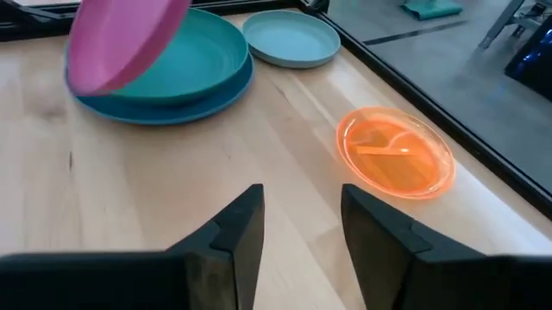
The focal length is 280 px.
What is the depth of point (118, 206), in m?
0.28
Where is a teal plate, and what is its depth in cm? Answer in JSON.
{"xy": [202, 58], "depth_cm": 44.8}
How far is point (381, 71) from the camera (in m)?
0.49
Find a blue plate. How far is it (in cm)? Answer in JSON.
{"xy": [116, 108], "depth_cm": 34.2}
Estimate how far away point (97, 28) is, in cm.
30.4
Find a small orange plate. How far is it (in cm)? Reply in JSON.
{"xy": [395, 153], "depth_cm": 37.4}
